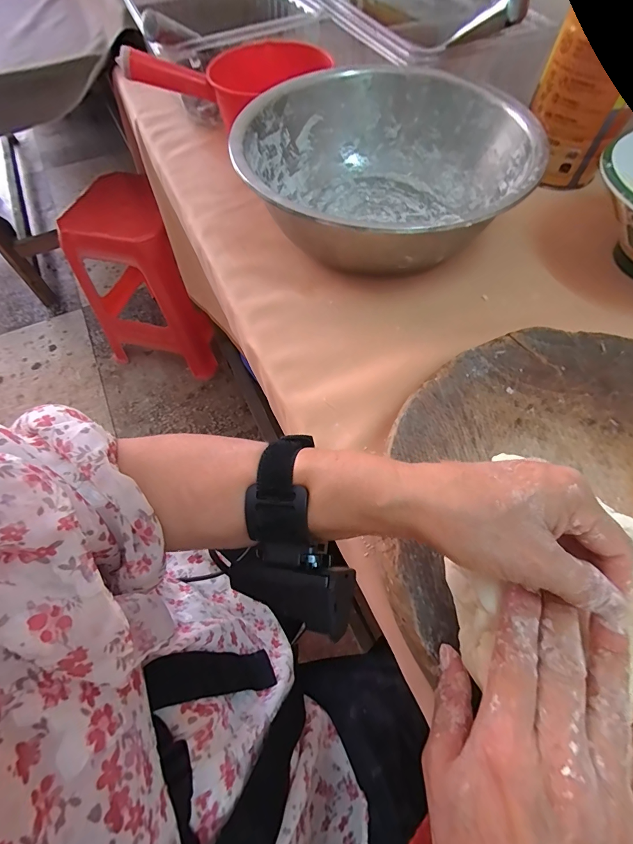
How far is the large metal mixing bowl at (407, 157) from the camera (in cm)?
45.8
